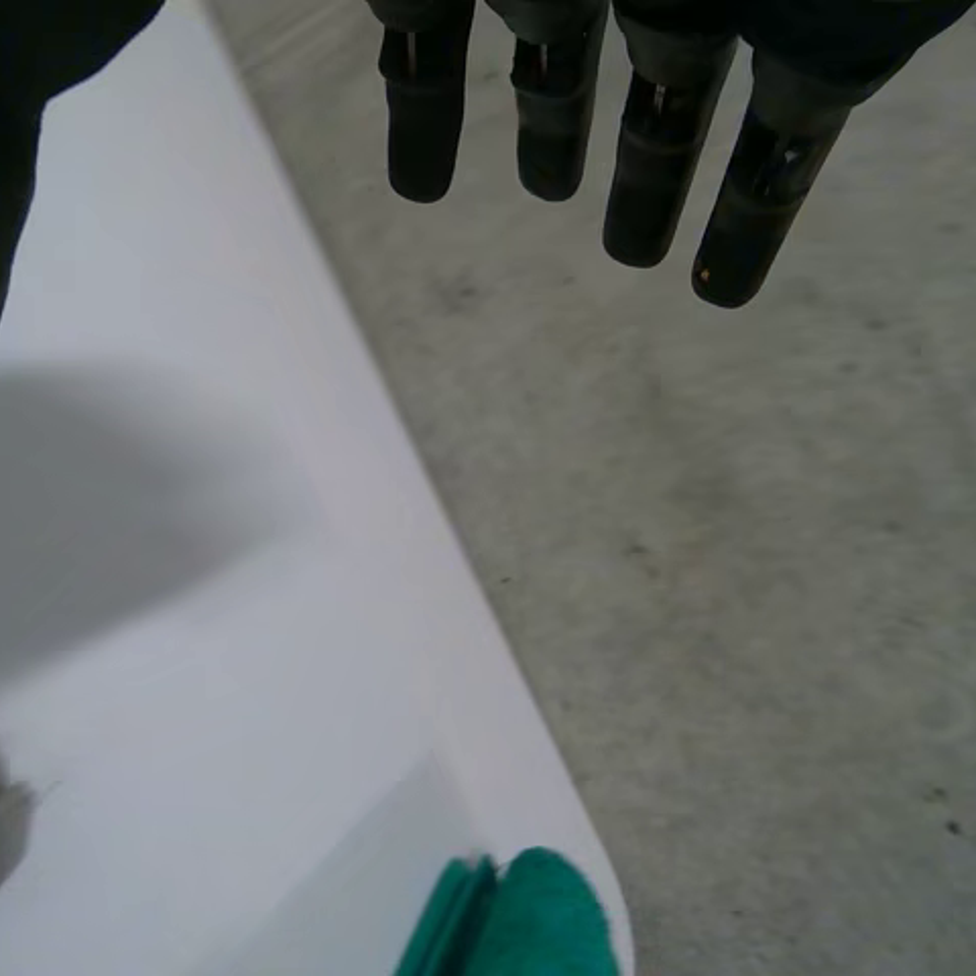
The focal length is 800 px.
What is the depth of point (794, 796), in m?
0.514
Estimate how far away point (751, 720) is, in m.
0.516
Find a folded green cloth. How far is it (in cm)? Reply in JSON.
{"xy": [513, 926], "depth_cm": 27.3}
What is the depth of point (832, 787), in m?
0.506
